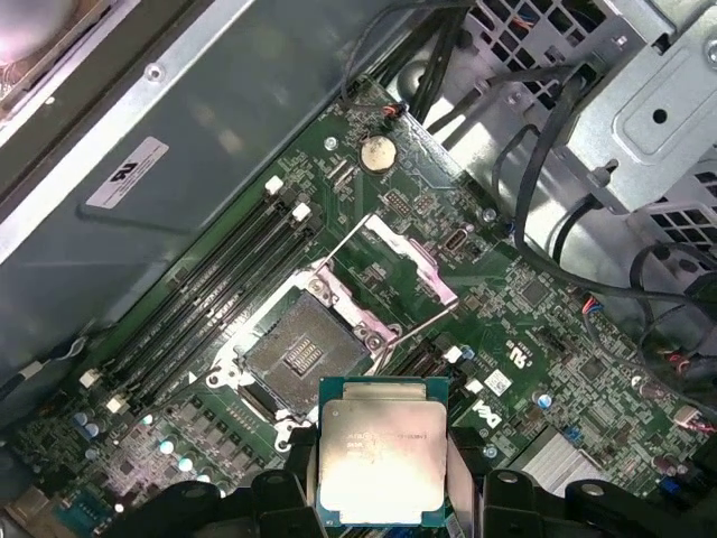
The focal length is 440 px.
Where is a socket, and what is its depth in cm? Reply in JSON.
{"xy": [301, 350], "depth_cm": 26.0}
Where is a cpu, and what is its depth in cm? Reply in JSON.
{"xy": [382, 448], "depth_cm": 14.6}
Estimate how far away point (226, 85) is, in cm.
14.7
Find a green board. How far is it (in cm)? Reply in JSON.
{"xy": [347, 197], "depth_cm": 25.9}
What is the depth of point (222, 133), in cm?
17.8
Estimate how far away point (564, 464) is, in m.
0.260
